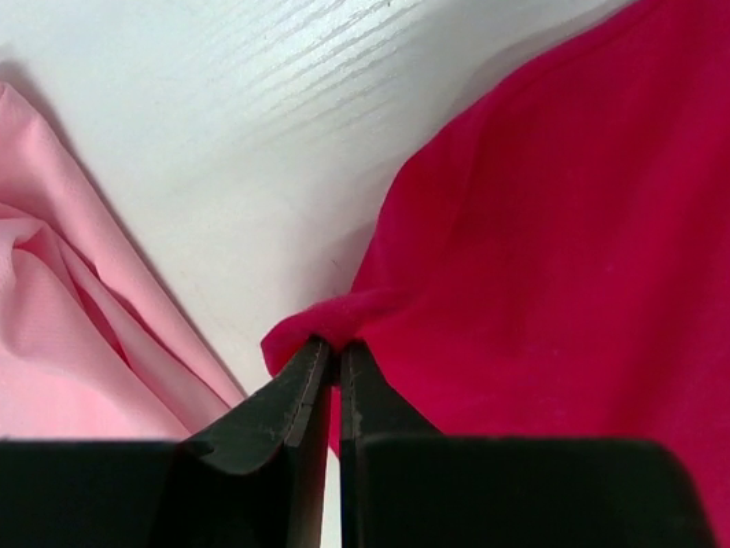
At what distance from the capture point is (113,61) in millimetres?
162

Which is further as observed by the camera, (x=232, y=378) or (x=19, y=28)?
(x=232, y=378)

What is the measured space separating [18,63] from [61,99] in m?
0.02

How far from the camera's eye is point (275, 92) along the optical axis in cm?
15.7

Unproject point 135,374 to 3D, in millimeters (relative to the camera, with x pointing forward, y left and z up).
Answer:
(195, 85, -37)

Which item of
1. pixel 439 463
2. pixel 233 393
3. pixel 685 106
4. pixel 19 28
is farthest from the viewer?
pixel 233 393

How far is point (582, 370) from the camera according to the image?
17.6 cm

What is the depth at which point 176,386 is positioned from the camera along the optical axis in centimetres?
20.6

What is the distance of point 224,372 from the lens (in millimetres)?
218

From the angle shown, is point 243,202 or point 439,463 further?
point 243,202

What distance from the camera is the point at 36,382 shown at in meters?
0.21

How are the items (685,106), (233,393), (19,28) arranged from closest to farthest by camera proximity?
1. (685,106)
2. (19,28)
3. (233,393)

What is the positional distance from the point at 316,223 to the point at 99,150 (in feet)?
0.26

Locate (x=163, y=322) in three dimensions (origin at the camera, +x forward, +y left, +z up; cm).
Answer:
(20.2, 7.7, -1.8)

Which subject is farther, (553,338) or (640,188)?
(553,338)

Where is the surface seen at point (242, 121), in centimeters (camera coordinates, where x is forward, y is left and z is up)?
(16.4, 3.8, 4.6)

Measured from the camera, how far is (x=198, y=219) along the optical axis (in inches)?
7.28

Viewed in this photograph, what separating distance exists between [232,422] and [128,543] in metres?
0.06

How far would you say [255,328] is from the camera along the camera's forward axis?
20.5 centimetres

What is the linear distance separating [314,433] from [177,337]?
13.0 centimetres

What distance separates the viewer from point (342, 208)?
0.17 meters

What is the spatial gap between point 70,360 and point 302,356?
0.11 meters

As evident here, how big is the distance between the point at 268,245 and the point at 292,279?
0.050 feet
